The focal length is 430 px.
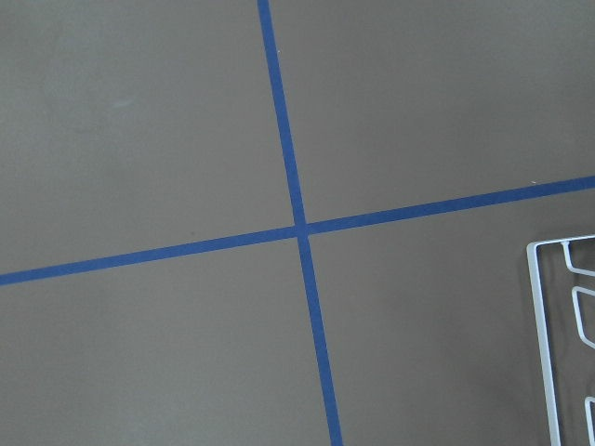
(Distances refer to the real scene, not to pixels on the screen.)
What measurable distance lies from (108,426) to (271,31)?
0.394 m

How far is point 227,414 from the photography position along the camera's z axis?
1.271 feet

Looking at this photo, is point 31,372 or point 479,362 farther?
point 31,372

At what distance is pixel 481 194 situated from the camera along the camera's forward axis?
1.201ft

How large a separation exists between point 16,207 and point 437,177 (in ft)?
1.291

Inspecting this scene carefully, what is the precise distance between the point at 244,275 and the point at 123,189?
0.140 m

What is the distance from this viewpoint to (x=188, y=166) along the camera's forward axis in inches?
15.57

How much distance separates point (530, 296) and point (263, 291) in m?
0.226

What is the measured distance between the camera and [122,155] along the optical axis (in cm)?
40.3

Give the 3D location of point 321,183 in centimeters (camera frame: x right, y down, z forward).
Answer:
(2.1, -3.7, 38.2)

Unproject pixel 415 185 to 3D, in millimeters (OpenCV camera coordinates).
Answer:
(101, -34, 373)

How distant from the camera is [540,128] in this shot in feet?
1.189

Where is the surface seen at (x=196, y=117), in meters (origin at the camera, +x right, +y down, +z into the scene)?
(-0.092, -0.099, 0.396)

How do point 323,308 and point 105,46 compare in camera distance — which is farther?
point 105,46

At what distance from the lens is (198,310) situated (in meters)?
0.392

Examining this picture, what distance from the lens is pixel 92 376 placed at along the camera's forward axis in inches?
15.83

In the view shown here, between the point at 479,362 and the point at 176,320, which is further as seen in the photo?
the point at 176,320

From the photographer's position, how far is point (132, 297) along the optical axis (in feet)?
1.309

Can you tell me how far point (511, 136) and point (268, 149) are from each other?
8.23 inches

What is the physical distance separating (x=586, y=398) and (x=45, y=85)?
55.7cm

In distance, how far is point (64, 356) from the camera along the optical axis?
0.405 metres
